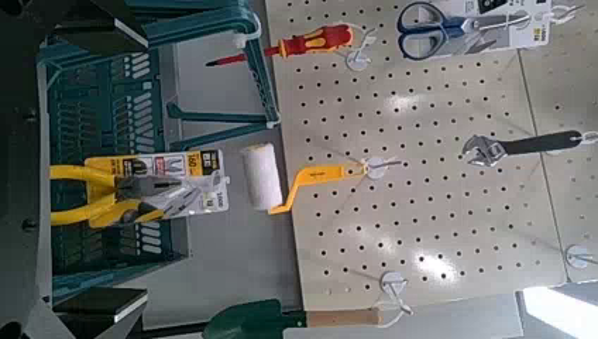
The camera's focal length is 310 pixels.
- real distance the crate at (113, 85) to the spot at pixel (107, 139): 7 centimeters
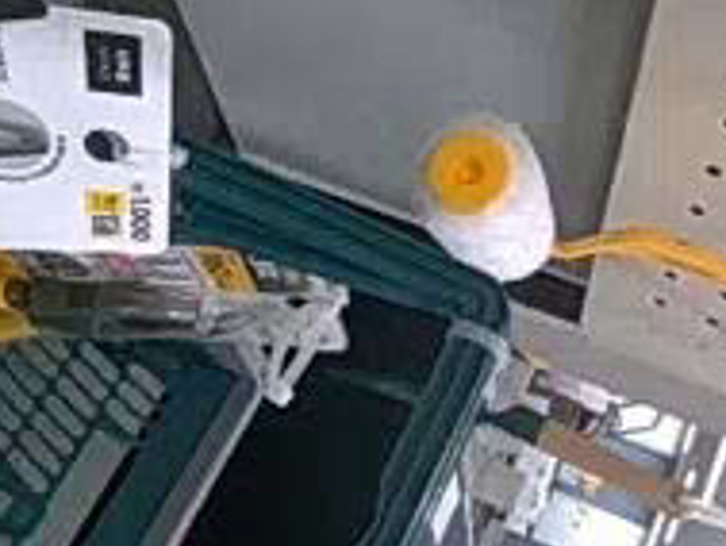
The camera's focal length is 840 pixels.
- real distance the spot at pixel (520, 67) to the spot at pixel (555, 271): 17 centimeters
